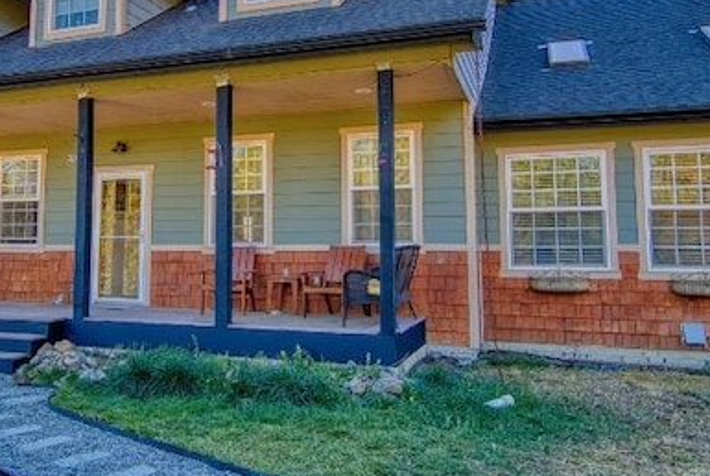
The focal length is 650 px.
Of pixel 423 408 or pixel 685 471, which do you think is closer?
pixel 685 471

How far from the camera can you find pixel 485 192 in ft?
30.0

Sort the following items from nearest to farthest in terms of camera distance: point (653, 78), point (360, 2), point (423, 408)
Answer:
point (423, 408) < point (360, 2) < point (653, 78)

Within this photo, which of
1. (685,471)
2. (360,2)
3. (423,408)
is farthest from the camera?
(360,2)

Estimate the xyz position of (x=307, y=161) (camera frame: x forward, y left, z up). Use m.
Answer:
(9.12, 0.69, 1.09)

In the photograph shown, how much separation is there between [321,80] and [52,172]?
5562mm

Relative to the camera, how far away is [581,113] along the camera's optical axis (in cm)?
858

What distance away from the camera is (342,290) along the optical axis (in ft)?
25.5

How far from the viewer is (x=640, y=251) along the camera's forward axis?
8718 millimetres

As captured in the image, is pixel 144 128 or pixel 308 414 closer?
pixel 308 414

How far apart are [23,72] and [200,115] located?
2552 millimetres

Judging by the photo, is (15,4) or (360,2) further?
(15,4)

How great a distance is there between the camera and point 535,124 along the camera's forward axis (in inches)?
348

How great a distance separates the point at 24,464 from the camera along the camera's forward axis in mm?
4119

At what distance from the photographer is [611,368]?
8.46 m

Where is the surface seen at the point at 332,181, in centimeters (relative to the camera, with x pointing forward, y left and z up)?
(901, 32, 79)

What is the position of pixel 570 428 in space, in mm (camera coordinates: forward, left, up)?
(5583, -1689, -1500)

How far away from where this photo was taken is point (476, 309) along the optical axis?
8.52 m

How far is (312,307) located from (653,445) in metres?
4.68

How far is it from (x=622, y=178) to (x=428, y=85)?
2891 millimetres

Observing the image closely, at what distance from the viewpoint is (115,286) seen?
9910 mm

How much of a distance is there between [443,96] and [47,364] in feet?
18.8

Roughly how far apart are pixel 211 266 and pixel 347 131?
276 centimetres
